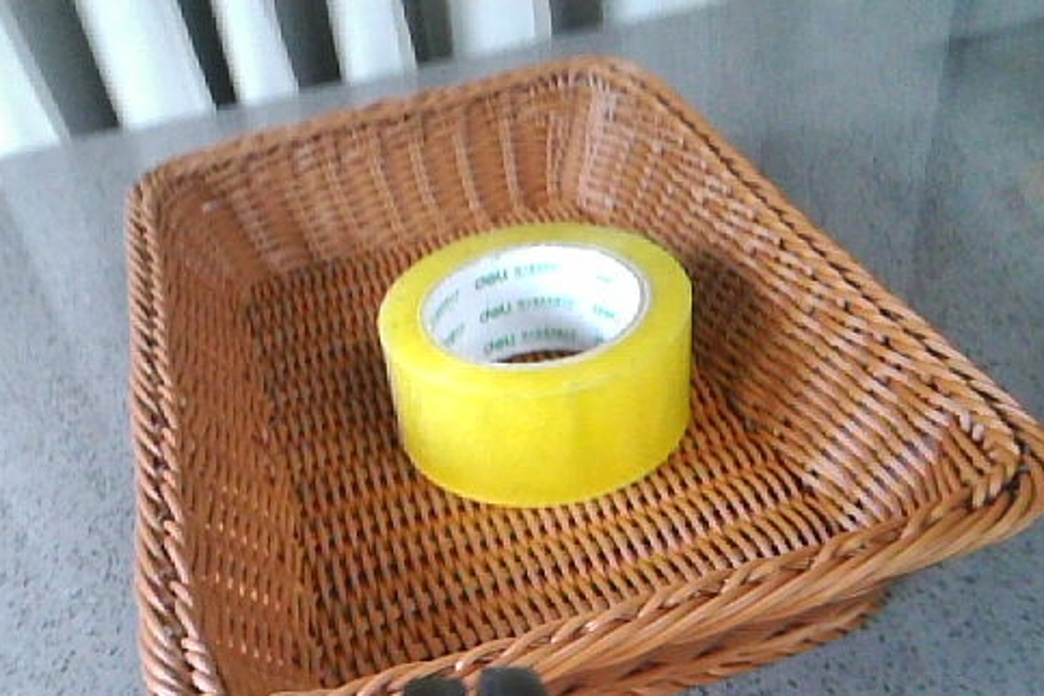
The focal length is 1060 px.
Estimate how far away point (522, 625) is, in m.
0.320
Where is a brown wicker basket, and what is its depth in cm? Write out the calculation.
Location: (312, 578)
Opposite edges: (139, 486), (908, 310)
Size in pixels = √((908 - 139)² + (486 - 310)²) = 789 px
Actual size ≈ 23.5 cm
Depth = focal length × actual size / size in pixels = 1060 × 23.5 / 789 = 31.6 cm
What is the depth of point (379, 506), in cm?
37.0
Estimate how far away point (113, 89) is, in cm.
67.5
